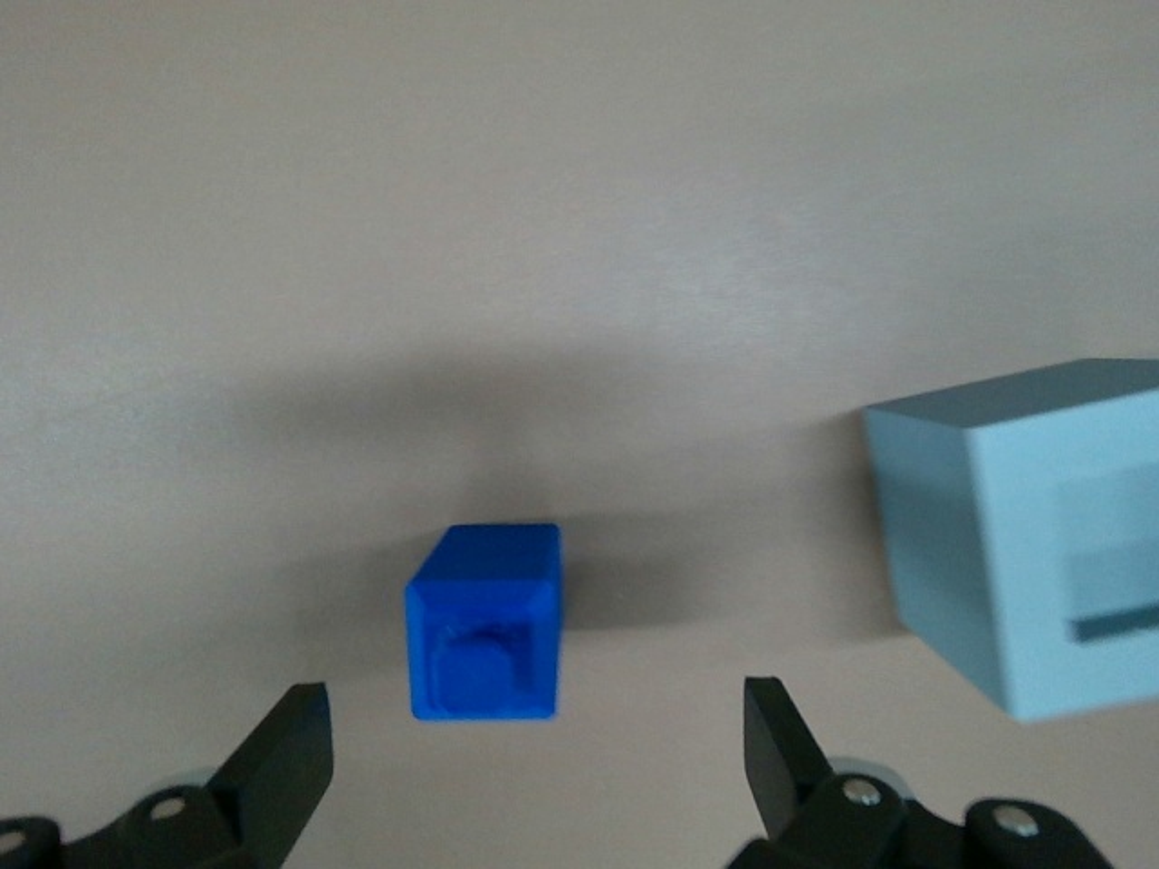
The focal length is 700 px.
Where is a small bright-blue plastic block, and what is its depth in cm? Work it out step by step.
Pixel: (484, 596)
Opposite edges: (406, 621), (560, 621)
Span in the image = 560 - 406 = 154 px
Real span ≈ 4.5 cm
Distance from the camera = focal length × real span / span in the image = 700 × 4.5 / 154 = 20.5 cm
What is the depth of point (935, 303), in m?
0.267
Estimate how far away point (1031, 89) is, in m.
0.258
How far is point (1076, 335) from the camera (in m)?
0.269
